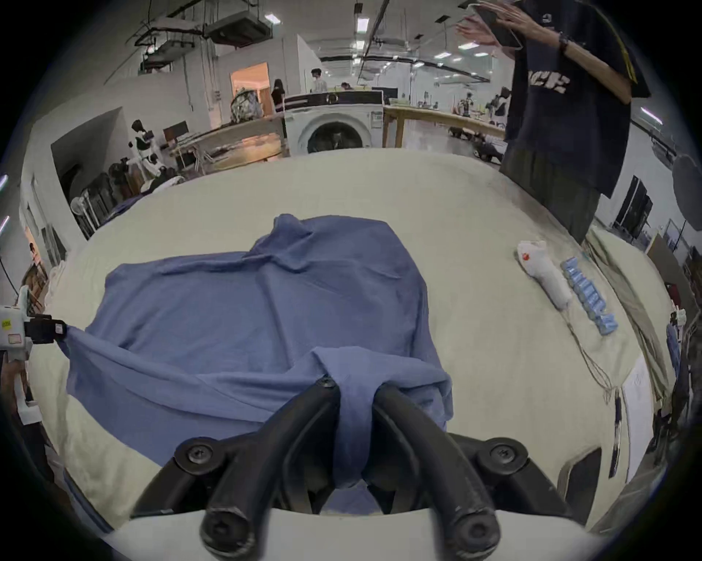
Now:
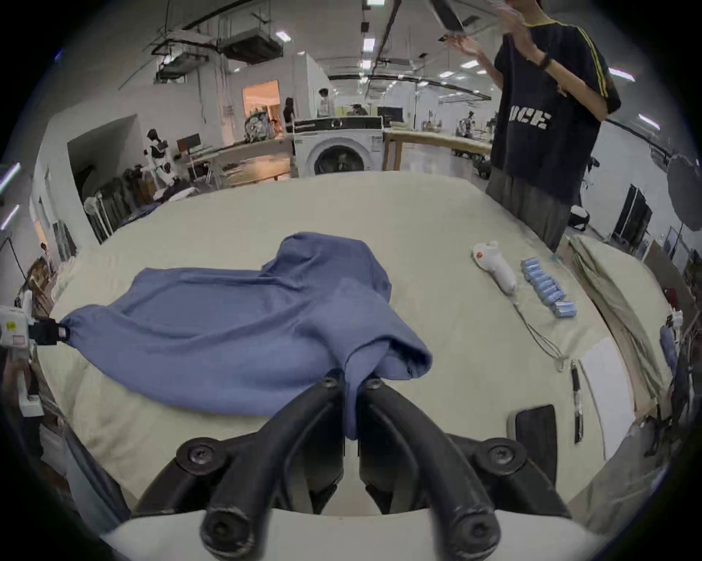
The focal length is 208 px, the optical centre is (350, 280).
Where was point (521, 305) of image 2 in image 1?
[573, 322]
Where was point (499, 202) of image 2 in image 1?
[523, 189]
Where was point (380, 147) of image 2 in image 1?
[380, 123]
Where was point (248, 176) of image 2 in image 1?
[237, 160]
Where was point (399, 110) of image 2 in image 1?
[394, 90]
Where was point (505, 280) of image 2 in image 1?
[558, 291]
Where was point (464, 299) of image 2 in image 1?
[518, 319]
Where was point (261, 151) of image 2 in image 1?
[249, 132]
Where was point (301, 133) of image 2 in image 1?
[293, 110]
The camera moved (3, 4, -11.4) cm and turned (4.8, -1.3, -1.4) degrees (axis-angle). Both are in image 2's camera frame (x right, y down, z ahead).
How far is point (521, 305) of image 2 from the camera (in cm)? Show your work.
Same point in image 1: (573, 322)
Lens distortion: too large to triangulate
Depth by eye ≈ 28.7 cm
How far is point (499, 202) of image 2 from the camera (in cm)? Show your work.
Same point in image 1: (523, 189)
Lens distortion: too large to triangulate
Depth by eye ≈ 63.3 cm
